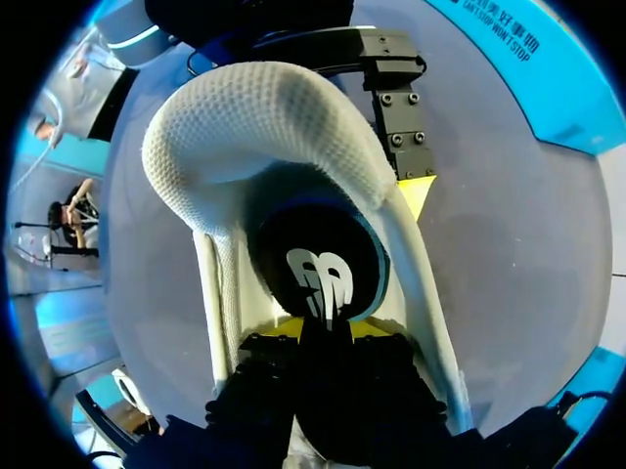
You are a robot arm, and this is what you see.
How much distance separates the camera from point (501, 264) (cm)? 12.1 centimeters
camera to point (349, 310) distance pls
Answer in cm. 10.3 centimeters
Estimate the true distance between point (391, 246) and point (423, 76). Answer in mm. 179 millimeters
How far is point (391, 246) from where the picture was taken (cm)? 7.2 centimeters
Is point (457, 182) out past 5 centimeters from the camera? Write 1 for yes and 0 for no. 1
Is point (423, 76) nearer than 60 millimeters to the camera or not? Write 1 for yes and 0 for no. 0
